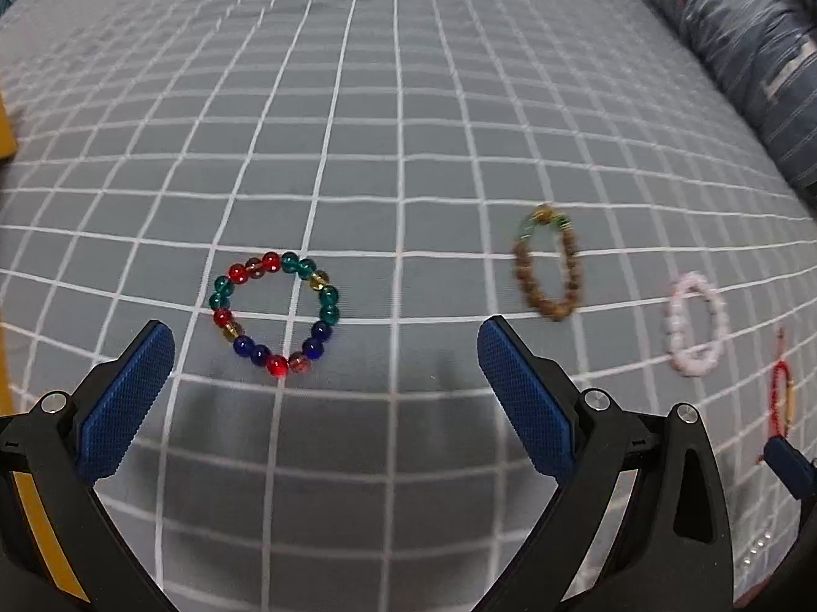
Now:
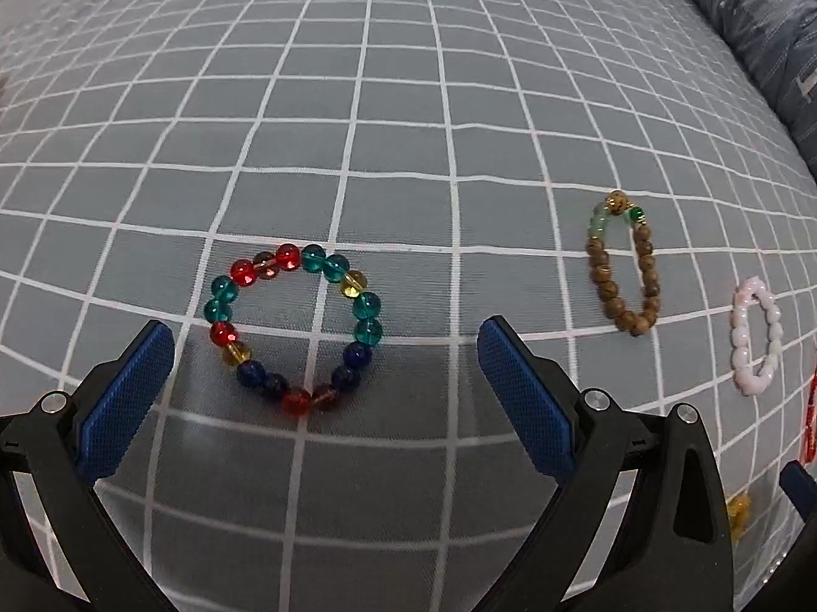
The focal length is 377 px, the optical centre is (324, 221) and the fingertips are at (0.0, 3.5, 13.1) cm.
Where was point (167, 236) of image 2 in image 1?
[178, 247]
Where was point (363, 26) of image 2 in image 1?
[337, 71]
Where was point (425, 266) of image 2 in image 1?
[374, 267]
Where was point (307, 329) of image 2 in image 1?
[285, 313]
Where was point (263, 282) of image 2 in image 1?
[253, 280]
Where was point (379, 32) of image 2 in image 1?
[350, 77]
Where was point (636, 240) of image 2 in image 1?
[563, 243]
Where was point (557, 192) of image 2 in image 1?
[490, 207]
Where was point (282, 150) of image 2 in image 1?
[268, 181]
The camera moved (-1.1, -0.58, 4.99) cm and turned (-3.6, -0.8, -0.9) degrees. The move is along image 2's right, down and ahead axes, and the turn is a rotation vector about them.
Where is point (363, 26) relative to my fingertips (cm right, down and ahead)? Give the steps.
In image 1: (337, 71)
Lens distortion: too large to triangulate
Depth ≈ 24.2 cm
Right of the camera ≈ 2.8 cm
Down from the camera ≈ -13.9 cm
From the fingertips = (right, down, depth) − fingertips = (2.8, -13.9, 24.2) − (0.0, 3.5, 13.1) = (2.8, -17.4, 11.1) cm
Would the fingertips close on that exact spot? no
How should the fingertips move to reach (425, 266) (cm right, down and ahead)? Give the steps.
In image 1: (374, 267)
Lens distortion: small
Without the rotation = (374, 267) rotated by (3.6, 0.8, 0.9) degrees = (379, 244)
Parallax in x = 379 − 425 = -46 px
Pixels from centre = 379 − 324 = 55 px
Depth = (focal length × move right − pixels from centre × move ahead) ÷ parallax = (377 × (-1.1) − 55 × 4.99) ÷ (-46) = (-414.7 − 274.45) ÷ (-46) = -689.15 ÷ (-46) = 15.0 cm
Right of the camera = (x − centre x) × depth ÷ focal length = (425 − 324) × 15.0 ÷ 377 = 4.0 cm
Down from the camera = (y − centre y) × depth ÷ focal length = (266 − 221) × 15.0 ÷ 377 = 1.8 cm
From the fingertips = (right, down, depth) − fingertips = (4.0, 1.8, 15.0) − (0.0, 3.5, 13.1) = (4.0, -1.7, 1.9) cm
Would the fingertips close on that exact spot? no
